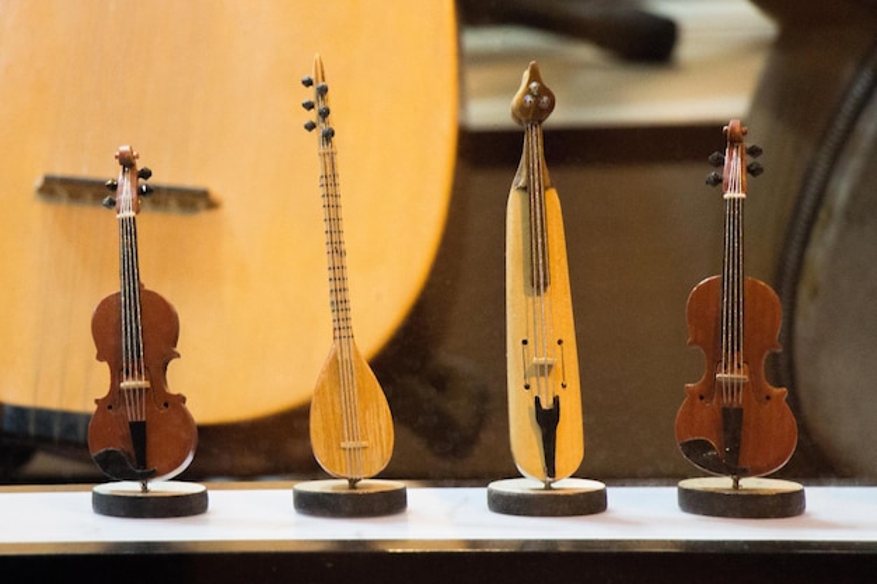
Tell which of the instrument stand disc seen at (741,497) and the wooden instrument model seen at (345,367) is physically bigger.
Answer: The wooden instrument model, by longest dimension.
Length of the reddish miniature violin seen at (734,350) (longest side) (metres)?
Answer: I'd say 0.148 m.
